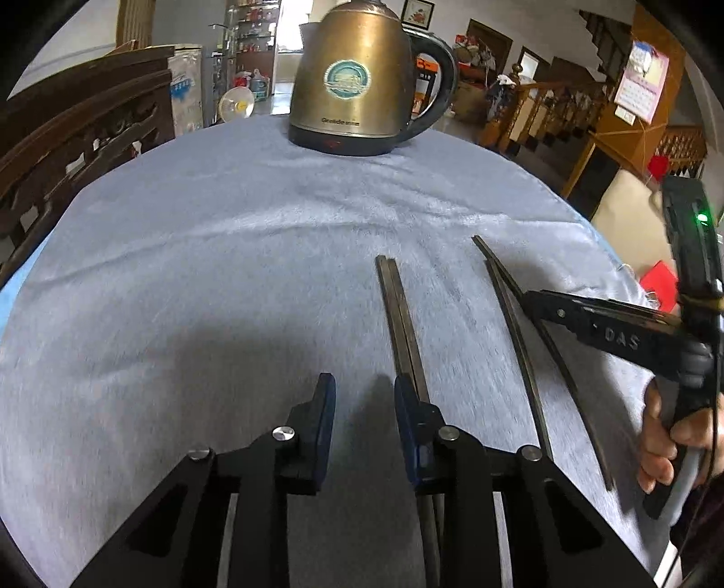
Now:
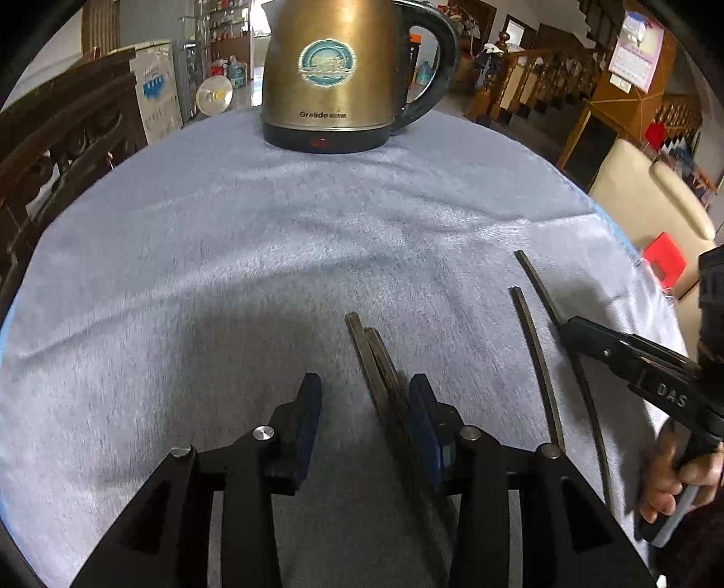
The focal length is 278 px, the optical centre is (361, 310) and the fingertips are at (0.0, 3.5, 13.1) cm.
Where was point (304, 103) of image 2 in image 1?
[326, 111]
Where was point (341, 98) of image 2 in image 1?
[356, 109]
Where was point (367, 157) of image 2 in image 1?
[374, 160]
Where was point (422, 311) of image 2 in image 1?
[407, 263]
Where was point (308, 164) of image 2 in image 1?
[325, 159]
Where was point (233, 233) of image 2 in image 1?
[260, 199]
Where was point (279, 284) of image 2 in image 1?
[296, 233]
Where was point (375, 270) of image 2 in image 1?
[372, 231]
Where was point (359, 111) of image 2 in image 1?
[370, 121]
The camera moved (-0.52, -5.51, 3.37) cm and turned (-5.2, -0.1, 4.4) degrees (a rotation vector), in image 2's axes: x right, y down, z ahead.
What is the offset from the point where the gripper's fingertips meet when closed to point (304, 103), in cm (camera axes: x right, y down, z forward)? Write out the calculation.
In image 1: (326, 111)
Lens distortion: too large to triangulate
Depth: about 20.5 cm
Right of the camera: about -5.4 cm
Down from the camera: about -19.5 cm
From the fingertips = (right, down, depth) - fingertips = (-5.4, -19.5, 20.5) - (0.0, 3.5, 13.1) = (-5.4, -23.0, 7.4) cm
Between the fingers? no
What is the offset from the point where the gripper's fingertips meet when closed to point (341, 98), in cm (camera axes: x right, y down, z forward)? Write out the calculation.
In image 1: (356, 109)
Lens distortion: too large to triangulate
Depth: about 20.3 cm
Right of the camera: about -1.9 cm
Down from the camera: about -19.7 cm
From the fingertips = (right, down, depth) - fingertips = (-1.9, -19.7, 20.3) - (0.0, 3.5, 13.1) = (-1.9, -23.2, 7.2) cm
Between the fingers? no
